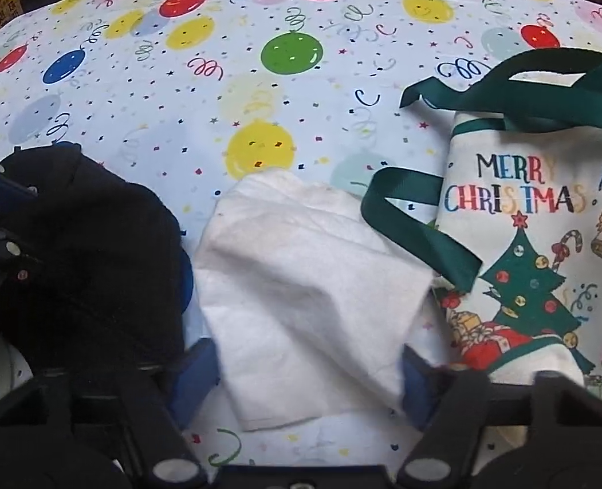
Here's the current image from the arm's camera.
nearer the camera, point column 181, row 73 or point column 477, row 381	point column 477, row 381
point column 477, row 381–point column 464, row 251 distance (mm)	83
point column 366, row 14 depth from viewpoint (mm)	298
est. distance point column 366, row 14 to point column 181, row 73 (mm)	149
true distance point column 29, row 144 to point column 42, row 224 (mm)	139
